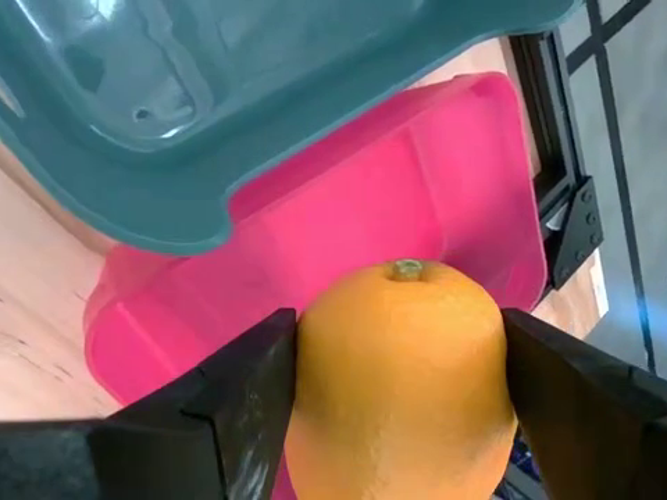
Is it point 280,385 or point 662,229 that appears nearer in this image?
point 280,385

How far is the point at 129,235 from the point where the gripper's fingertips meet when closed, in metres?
0.069

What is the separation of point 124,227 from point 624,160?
7.534 feet

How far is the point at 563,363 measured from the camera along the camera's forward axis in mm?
74

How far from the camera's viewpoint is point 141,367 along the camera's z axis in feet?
0.513

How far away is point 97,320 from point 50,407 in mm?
95

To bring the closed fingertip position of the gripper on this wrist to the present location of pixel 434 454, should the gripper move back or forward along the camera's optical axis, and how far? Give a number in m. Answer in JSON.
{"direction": "back", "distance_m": 0.025}

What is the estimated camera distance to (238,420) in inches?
2.64

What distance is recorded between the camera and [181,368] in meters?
0.213

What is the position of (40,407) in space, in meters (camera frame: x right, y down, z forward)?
(-0.118, 0.064, 0.188)

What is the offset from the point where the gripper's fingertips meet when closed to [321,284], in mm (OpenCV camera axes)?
(-22, -1, 134)

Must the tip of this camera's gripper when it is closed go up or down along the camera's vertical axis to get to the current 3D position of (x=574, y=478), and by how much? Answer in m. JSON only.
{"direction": "down", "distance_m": 0.019}

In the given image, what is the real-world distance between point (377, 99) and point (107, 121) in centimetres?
10.0

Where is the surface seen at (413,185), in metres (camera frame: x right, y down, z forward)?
(0.046, -0.037, 0.255)

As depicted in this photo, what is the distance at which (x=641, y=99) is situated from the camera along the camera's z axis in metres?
1.856

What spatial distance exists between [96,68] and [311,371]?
138 mm

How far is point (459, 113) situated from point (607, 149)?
6.529 feet

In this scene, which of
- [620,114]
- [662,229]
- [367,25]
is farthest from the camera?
[662,229]

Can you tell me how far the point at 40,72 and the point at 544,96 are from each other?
0.259 meters

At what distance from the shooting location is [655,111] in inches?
76.62

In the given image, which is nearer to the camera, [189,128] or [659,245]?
[189,128]

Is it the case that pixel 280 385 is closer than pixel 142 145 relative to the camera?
Yes

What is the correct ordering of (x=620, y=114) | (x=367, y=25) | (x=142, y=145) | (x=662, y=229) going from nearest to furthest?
(x=142, y=145)
(x=367, y=25)
(x=620, y=114)
(x=662, y=229)

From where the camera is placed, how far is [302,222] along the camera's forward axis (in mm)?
227

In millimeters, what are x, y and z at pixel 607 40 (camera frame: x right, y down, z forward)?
(1038, -792, 1644)

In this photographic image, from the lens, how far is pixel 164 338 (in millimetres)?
203

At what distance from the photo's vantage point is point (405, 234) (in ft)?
0.860
